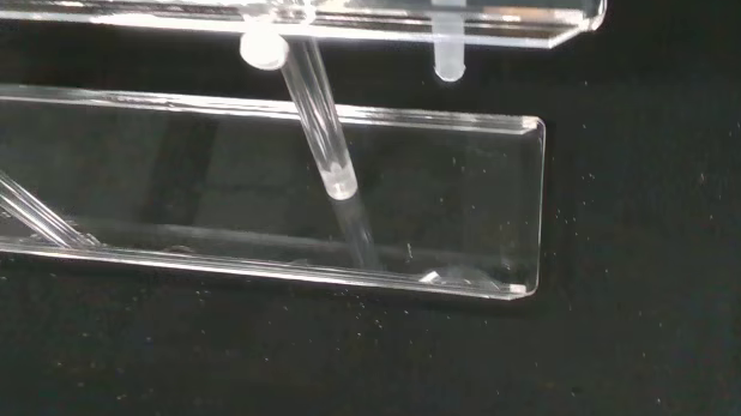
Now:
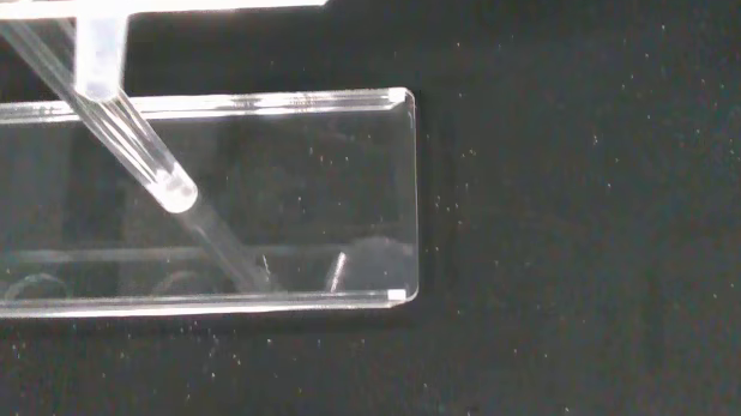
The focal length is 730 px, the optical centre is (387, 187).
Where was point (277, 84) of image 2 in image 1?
[426, 103]
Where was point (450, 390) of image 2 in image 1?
[558, 372]
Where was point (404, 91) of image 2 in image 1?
[537, 120]
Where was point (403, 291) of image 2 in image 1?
[523, 287]
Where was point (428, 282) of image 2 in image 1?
[545, 281]
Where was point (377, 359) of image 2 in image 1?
[497, 339]
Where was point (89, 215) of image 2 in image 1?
[266, 194]
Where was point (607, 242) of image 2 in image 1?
[705, 266]
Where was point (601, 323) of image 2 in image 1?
[695, 332]
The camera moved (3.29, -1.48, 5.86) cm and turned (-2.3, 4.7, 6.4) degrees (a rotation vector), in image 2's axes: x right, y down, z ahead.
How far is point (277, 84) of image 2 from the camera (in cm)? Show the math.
In image 1: (426, 103)
Lens distortion: small
With the camera's turn undone = (426, 103) rotated by (2.3, -4.7, -6.4) degrees = (355, 73)
Shift in x = 355 - 277 = 78 px
Pixels from centre = 355 - 387 = -32 px
Depth = (focal length · move right - pixels from centre · move ahead) / shift = (730 · 3.29 - (-32) · 5.86) / 78 = (2401.7 - (-187.52)) / 78 = 2589.22 / 78 = 33.2 cm
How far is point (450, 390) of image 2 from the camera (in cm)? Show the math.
In image 1: (558, 372)
Lens distortion: small
With the camera's turn undone = (558, 372) rotated by (2.3, -4.7, -6.4) degrees = (512, 322)
Shift in y = 322 - 390 = -68 px
Pixels from centre = 322 - 187 = 135 px
Depth = (focal length · move down - pixels from centre · move ahead) / shift = (730 · (-1.48) - 135 · 5.86) / (-68) = (-1080.4 - 791.1) / (-68) = -1871.5 / (-68) = 27.5 cm
